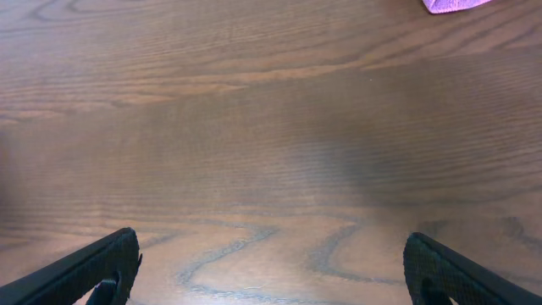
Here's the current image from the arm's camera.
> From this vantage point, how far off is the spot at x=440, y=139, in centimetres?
27.8cm.
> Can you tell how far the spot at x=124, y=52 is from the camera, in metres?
0.430m.
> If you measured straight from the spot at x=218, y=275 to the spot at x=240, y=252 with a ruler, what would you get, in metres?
0.032m.
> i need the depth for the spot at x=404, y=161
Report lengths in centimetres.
27.7cm.
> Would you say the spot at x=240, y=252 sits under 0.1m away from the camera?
No.
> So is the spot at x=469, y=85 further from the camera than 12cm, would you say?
Yes.
